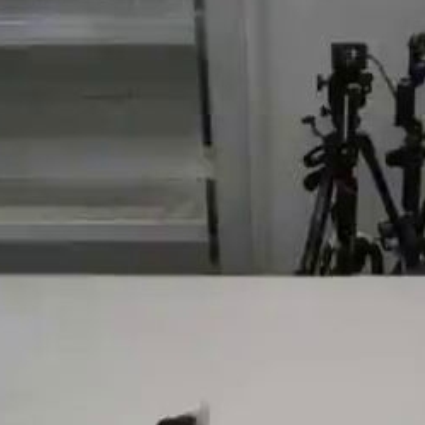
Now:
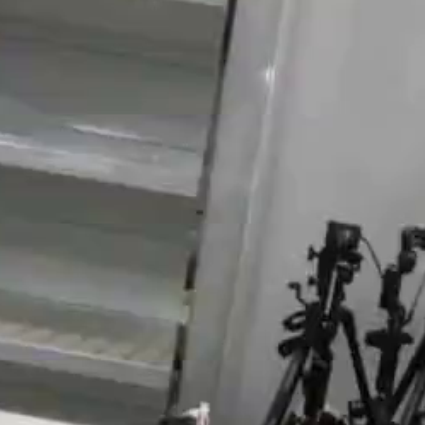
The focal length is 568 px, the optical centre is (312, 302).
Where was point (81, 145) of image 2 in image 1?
[62, 11]
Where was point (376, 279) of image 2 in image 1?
[389, 97]
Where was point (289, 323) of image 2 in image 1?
[309, 159]
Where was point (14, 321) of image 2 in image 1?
[50, 205]
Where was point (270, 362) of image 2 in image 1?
[298, 197]
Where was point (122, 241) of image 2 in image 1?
[129, 107]
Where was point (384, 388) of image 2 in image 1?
[411, 206]
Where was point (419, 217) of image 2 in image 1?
out of view
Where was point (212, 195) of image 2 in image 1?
[210, 40]
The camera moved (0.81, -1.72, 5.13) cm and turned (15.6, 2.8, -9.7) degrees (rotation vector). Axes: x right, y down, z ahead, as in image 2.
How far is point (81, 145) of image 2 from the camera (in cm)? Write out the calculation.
Same point in image 1: (62, 11)
Lens distortion: small
Corrected for the turn = (62, 11) rotated by (-15.6, -2.8, 9.7) degrees = (92, 146)
Parallax in x = 92 - 81 = 11 px
Pixels from centre = 92 - 312 = -220 px
Depth = (focal length * move right - pixels from centre * move ahead) / parallax = (568 * 0.81 - (-220) * 5.13) / 11 = (460.08 - (-1128.6)) / 11 = 1588.68 / 11 = 144.4 cm
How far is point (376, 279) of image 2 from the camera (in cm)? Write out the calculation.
Same point in image 1: (389, 97)
Lens distortion: small
Corrected for the turn = (389, 97) rotated by (-15.6, -2.8, 9.7) degrees = (376, 272)
Parallax in y = 272 - 279 = -7 px, too small to triangulate
Depth ~ 160.1 cm
